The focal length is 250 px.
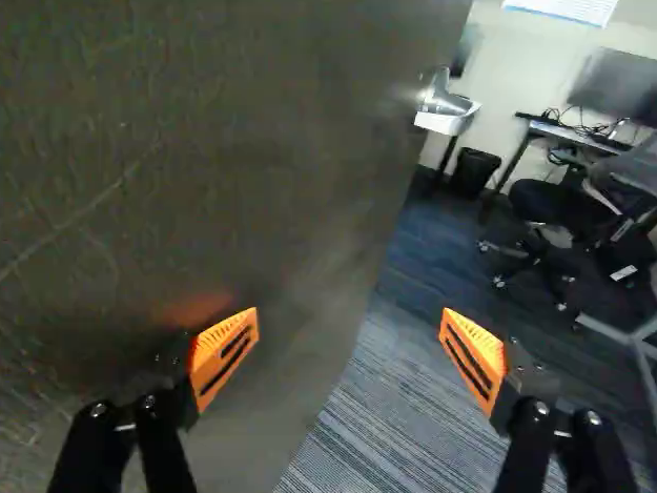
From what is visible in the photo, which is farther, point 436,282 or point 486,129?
point 486,129

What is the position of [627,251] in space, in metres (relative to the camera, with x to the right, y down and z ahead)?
(2.181, 0.035, 1.687)

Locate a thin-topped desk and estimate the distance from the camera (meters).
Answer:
(573, 132), 1.787 meters

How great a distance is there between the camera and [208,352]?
135 mm

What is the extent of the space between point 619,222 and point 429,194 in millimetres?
1423

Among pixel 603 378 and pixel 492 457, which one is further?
pixel 603 378

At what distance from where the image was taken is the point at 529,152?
216.6 cm

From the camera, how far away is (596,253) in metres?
1.927

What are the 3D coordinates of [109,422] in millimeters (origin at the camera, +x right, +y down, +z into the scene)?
(-88, 71, 100)

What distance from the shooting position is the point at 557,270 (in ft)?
5.559

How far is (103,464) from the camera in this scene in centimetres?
9.0

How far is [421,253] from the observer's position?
1.717m

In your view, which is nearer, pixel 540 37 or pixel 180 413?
pixel 180 413

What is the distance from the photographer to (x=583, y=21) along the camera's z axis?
165.1 centimetres

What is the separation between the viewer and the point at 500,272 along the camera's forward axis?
1.634 meters

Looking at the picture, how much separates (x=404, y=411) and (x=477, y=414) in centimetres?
30.9

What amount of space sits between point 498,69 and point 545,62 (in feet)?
1.035

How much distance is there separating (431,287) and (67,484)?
158.0cm

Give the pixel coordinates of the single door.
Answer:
[205, 153]
